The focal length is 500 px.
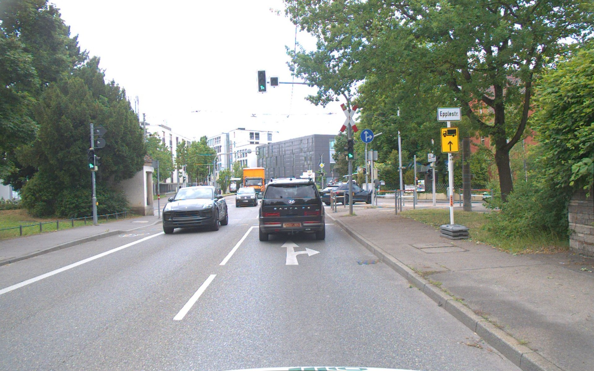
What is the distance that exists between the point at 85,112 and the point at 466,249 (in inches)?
799

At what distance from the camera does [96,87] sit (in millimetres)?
26617

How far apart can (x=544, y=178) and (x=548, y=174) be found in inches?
3.9

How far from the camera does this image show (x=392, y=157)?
5056 centimetres

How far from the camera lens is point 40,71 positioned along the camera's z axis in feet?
58.3

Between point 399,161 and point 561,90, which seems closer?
point 561,90

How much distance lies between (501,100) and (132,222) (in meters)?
17.6

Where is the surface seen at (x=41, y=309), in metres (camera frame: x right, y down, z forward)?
(-3.46, 1.62, 6.65)

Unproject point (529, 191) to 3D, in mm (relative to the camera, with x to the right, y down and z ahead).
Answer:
(4804, 173, 10550)

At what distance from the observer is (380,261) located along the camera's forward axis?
1036cm

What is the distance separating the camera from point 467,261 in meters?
8.82

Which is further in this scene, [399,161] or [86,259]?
[399,161]

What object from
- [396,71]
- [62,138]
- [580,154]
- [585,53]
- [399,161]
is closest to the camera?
[580,154]

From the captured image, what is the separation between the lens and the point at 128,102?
95.2ft

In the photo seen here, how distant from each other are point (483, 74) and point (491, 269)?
1085 centimetres

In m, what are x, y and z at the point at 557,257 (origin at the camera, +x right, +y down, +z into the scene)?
(4.43, 1.23, 8.65)

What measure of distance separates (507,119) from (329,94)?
6787 mm

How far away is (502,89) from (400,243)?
27.4ft

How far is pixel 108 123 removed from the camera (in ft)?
81.7

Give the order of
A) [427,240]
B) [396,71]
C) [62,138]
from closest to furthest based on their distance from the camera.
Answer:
[427,240], [396,71], [62,138]

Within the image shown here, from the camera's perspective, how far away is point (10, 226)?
71.5ft

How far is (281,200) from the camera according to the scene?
1304 cm

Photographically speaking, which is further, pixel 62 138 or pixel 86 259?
pixel 62 138
